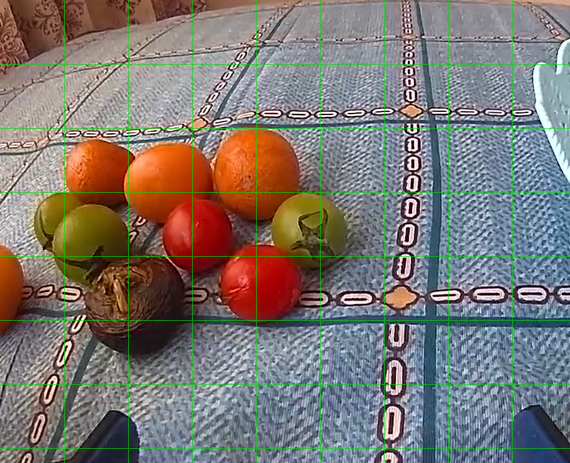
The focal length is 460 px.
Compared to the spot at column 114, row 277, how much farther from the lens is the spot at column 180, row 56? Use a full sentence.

The spot at column 180, row 56 is farther from the camera than the spot at column 114, row 277 by 0.216 m.

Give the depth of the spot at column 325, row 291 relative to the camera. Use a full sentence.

Seen from the camera, the spot at column 325, row 291 lies at a depth of 0.173 m.

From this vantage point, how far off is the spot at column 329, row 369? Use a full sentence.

The distance between the camera and the spot at column 329, row 369 comes out to 0.145 m.

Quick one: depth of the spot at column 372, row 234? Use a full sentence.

The spot at column 372, row 234 sits 0.189 m from the camera.

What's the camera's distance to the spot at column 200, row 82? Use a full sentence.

In this image, the depth of the spot at column 200, row 82 is roughly 0.328 m.

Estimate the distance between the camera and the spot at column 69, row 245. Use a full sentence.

Relative to the camera, the spot at column 69, row 245 sits at a depth of 0.181 m.

